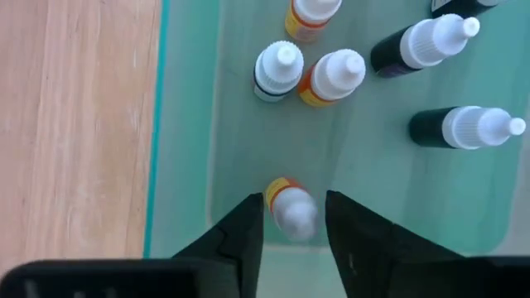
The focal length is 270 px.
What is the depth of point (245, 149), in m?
0.13
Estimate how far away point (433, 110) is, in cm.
12.9
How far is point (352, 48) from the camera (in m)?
0.13
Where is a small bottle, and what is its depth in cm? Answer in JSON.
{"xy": [416, 48], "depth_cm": 10.3}
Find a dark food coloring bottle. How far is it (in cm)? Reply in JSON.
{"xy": [469, 127], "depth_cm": 10.4}
